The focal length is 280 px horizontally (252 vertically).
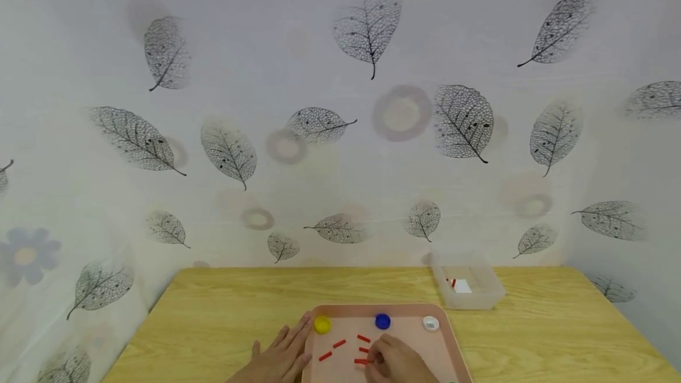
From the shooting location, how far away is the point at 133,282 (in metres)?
0.573

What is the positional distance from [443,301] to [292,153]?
1.540 feet

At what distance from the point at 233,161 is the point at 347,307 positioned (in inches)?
15.72

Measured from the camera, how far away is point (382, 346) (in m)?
0.453

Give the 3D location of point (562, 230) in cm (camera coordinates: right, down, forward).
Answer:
(49.1, 9.5, 62.6)

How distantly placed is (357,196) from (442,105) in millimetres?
238

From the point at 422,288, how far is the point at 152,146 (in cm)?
65.5

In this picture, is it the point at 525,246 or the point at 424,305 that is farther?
the point at 525,246

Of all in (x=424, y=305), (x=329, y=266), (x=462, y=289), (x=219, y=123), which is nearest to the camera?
(x=219, y=123)

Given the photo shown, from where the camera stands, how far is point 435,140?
49.5 centimetres

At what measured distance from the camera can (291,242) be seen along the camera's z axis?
2.126 feet

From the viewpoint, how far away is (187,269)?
2.301 feet

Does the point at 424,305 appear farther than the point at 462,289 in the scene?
No

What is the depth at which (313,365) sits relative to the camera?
1.622ft

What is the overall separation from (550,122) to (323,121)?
0.390m

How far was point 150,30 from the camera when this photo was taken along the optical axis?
391 mm

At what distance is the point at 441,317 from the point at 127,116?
0.710 meters

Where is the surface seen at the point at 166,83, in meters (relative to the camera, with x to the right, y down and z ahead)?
(-0.280, -0.192, 0.437)

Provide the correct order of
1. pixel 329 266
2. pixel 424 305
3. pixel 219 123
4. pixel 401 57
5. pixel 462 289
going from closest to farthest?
pixel 401 57
pixel 219 123
pixel 424 305
pixel 462 289
pixel 329 266

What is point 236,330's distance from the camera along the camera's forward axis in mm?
557

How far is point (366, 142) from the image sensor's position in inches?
19.30

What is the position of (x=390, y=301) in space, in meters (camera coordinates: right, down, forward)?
(0.110, 0.269, 0.610)

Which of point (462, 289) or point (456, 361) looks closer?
point (456, 361)
